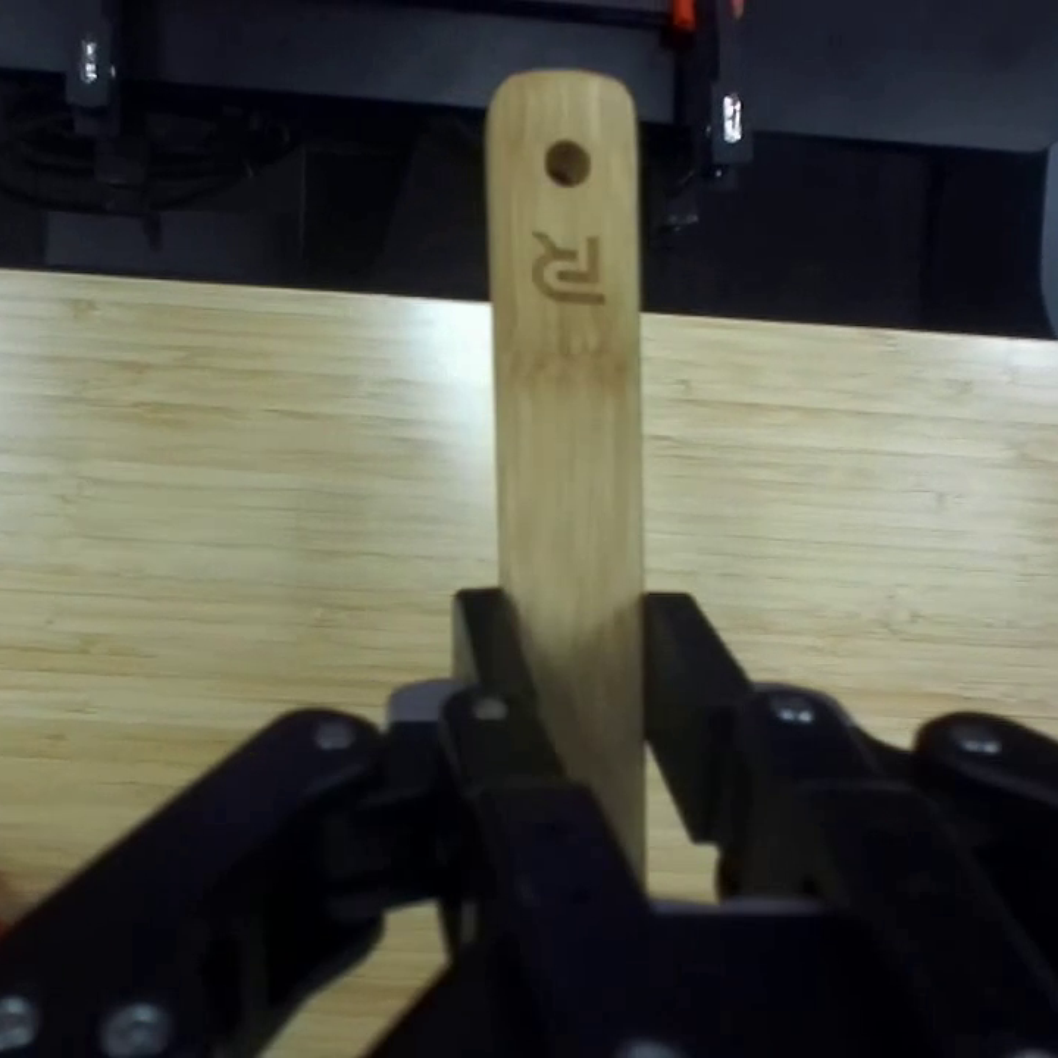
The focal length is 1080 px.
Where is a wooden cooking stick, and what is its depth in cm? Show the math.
Pixel: (563, 127)
Endpoints: (497, 475), (641, 471)
Apparent size = √((641 - 497)² + (475 - 471)²) = 144 px
Real size ≈ 2.1 cm
Distance = focal length · real size / apparent size = 1080 · 2.1 / 144 = 15.8 cm
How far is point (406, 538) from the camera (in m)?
0.382
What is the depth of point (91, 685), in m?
0.374
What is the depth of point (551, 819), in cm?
9.8
